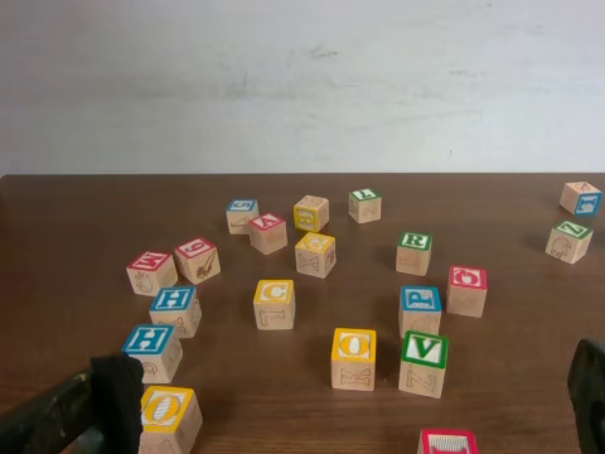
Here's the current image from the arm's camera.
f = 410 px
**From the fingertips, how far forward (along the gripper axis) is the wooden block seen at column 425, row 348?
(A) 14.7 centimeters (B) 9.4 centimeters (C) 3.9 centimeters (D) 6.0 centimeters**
A

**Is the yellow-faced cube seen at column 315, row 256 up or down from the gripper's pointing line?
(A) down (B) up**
A

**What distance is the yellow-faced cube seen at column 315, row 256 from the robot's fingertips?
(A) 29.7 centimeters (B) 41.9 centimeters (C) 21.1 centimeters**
A

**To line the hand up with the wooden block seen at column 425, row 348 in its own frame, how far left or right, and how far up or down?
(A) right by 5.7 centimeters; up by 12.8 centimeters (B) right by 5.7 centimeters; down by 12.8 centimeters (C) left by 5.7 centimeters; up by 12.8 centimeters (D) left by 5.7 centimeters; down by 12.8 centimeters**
B

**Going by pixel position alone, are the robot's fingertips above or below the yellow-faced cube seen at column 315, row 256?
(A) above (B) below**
B

